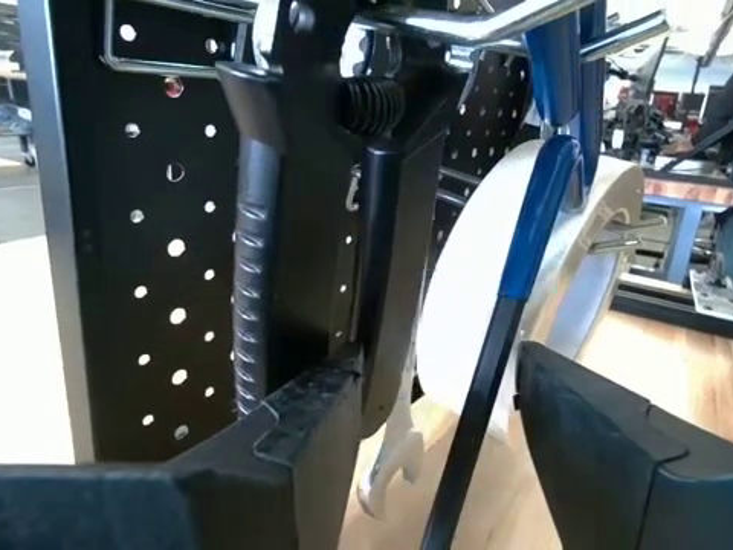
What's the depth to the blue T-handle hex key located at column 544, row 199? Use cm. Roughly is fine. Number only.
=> 9
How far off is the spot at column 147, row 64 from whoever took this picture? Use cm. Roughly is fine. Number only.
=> 14
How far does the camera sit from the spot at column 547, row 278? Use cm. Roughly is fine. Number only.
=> 14
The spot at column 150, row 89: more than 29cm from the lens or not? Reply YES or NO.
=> NO
